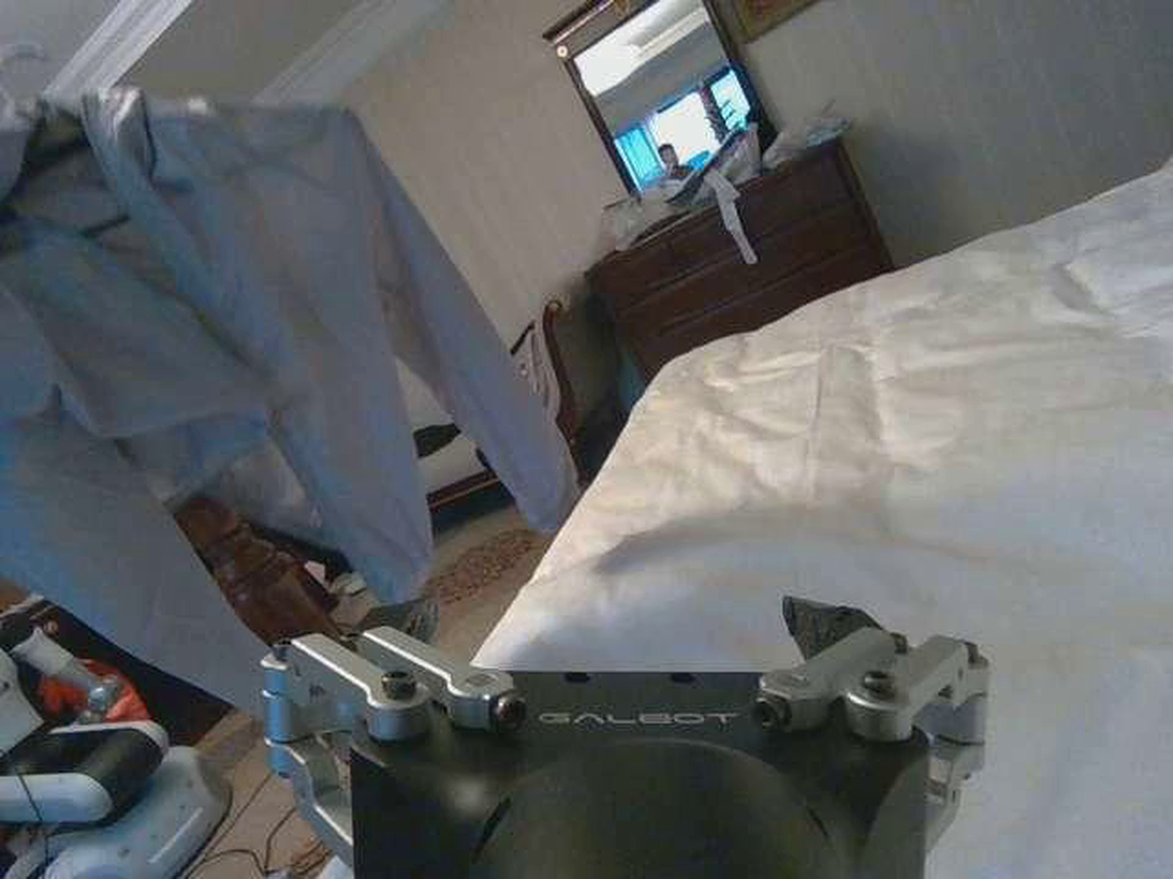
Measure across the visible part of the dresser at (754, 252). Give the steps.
Physical span ≈ 114.3 cm
Endpoints: (611, 317), (865, 203)
Span in pixels = √((865 − 611)² + (317 − 203)²) = 278 px
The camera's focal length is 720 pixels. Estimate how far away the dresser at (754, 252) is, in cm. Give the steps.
Depth = focal length × physical span ÷ span in pixels = 720 × 114.3 ÷ 278 = 296.0 cm
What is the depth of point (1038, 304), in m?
0.97
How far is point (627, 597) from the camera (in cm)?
77.3
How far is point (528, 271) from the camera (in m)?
3.84
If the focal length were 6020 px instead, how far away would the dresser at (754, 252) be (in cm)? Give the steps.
Depth = focal length × physical span ÷ span in pixels = 6020 × 114.3 ÷ 278 = 2475.1 cm
